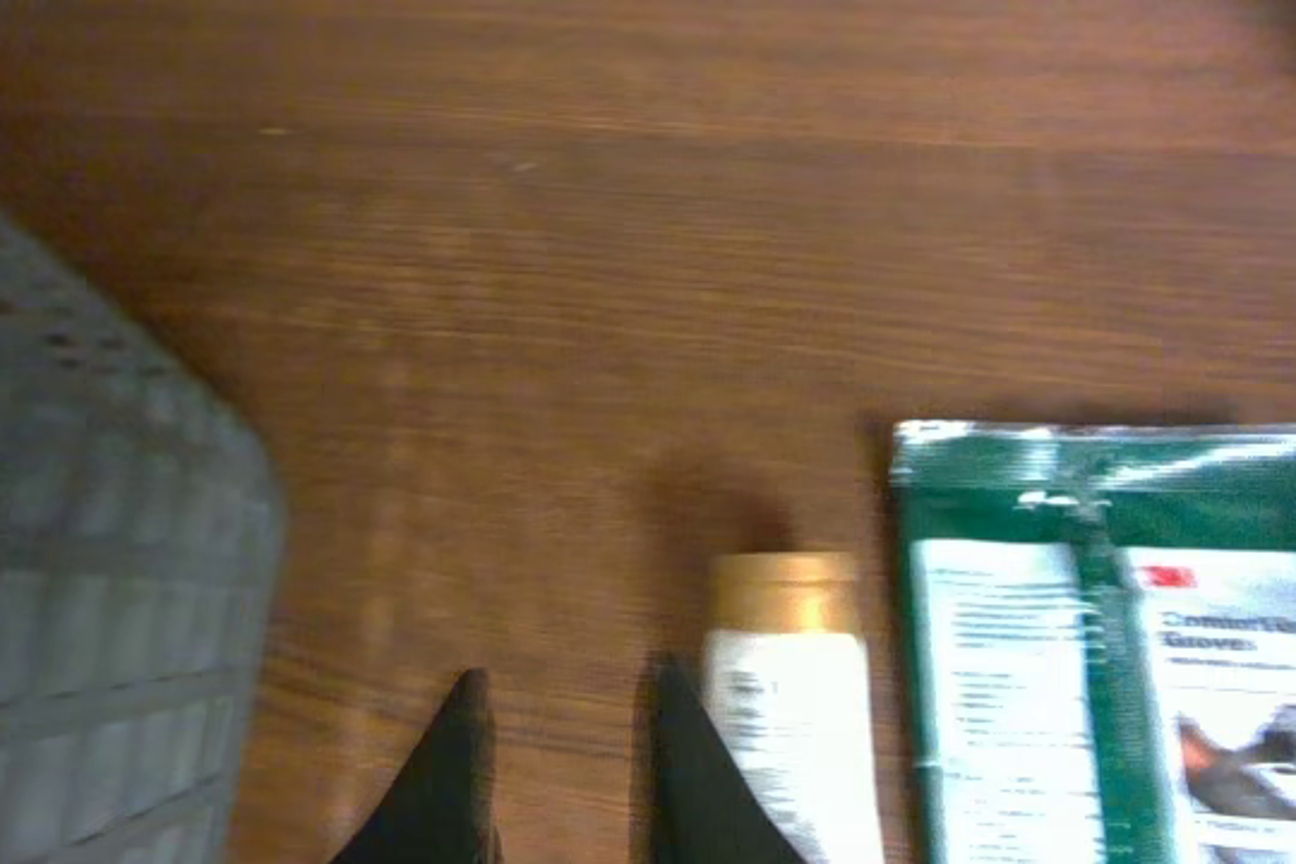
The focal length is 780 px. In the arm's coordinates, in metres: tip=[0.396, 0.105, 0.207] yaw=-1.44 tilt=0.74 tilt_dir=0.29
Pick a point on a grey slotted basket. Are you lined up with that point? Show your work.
Grey slotted basket: pixel (32, 517)
Going straight down, the gripper lands at: (623, 670)
Error right in the image ≈ -0.122 m
Error up in the image ≈ 0.033 m
Image right, in the arm's axes = (cos(yaw), sin(yaw)) = (cos(-1.44), sin(-1.44)) = (0.130, -0.991)
Image up, in the arm's axes = (-sin(yaw), cos(yaw)) = (0.991, 0.130)
Move = error right × image right + error up × image up = -0.122 × (0.130, -0.991) + 0.033 × (0.991, 0.130) = (0.017, 0.125) m
Goal = tip + move = (0.396, 0.105) + (0.017, 0.125) = (0.413, 0.230) m
Length of the move = √(0.017² + 0.125²) = 0.126 m
Lined up (within 0.02 m)? 0.126 ≥ 0.02, so no
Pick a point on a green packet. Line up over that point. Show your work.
Green packet: pixel (1110, 543)
Going straight down, the gripper lands at: (623, 670)
Error right in the image ≈ 0.175 m
Error up in the image ≈ 0.046 m
Image right, in the arm's axes = (cos(yaw), sin(yaw)) = (cos(-1.44), sin(-1.44)) = (0.130, -0.991)
Image up, in the arm's axes = (-sin(yaw), cos(yaw)) = (0.991, 0.130)
Move = error right × image right + error up × image up = 0.175 × (0.130, -0.991) + 0.046 × (0.991, 0.130) = (0.068, -0.167) m
Goal = tip + move = (0.396, 0.105) + (0.068, -0.167) = (0.464, -0.062) m
Length of the move = √(0.068² + (-0.167)²) = 0.180 m
Lined up before the move (within 0.02 m)? 0.180 ≥ 0.02, so no
